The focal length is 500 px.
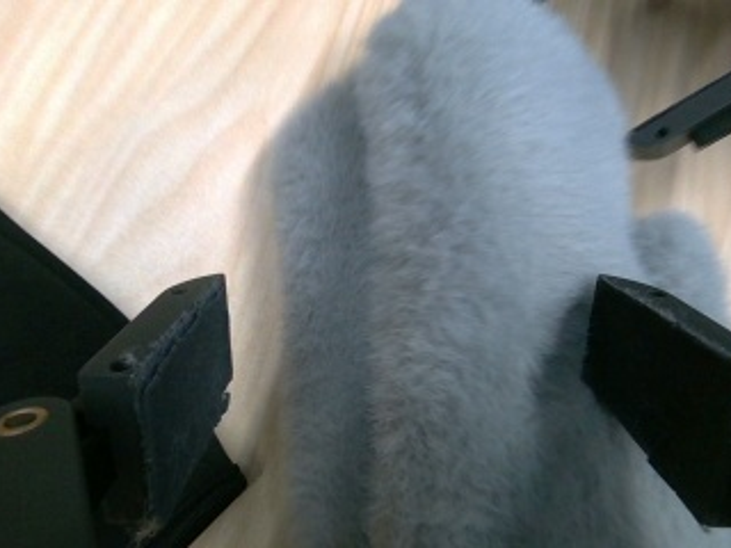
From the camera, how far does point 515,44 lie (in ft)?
0.393

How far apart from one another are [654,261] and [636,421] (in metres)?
0.038

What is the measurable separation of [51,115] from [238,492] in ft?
0.413

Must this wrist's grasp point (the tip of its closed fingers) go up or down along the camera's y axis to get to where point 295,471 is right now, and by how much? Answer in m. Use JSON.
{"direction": "down", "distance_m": 0.045}

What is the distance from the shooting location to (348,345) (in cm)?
12.4

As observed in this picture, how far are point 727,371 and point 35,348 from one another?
0.136 m

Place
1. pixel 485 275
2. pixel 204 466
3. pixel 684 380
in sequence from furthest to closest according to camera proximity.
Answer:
pixel 204 466, pixel 485 275, pixel 684 380

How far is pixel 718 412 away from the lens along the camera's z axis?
67 millimetres

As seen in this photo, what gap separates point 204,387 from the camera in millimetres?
86

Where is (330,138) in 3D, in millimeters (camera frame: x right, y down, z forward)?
(-11, -43, 158)

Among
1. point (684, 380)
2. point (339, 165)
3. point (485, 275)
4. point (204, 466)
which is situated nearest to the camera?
point (684, 380)

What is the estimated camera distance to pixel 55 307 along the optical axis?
4.79 inches

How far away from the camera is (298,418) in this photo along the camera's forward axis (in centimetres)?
12.9

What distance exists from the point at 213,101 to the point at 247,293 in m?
0.067

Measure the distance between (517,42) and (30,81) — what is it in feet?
0.479

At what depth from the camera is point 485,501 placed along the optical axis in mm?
83

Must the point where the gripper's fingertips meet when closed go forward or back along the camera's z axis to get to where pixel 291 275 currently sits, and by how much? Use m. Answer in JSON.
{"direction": "forward", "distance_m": 0.034}

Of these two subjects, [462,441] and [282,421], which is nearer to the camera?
[462,441]

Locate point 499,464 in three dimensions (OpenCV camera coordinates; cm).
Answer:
(2.3, 3.3, 8.6)

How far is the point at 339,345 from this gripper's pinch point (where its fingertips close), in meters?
0.024

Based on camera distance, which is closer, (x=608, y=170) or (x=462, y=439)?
(x=462, y=439)

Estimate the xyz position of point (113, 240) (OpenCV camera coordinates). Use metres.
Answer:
(-0.073, -0.010, 0.143)

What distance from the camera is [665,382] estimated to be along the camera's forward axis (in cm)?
7.7

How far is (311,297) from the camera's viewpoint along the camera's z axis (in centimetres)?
13.7

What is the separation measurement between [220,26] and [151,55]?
0.026 metres

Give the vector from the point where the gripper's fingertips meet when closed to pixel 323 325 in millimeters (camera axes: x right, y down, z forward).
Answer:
(-21, 7, 18)

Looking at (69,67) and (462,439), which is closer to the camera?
(462,439)
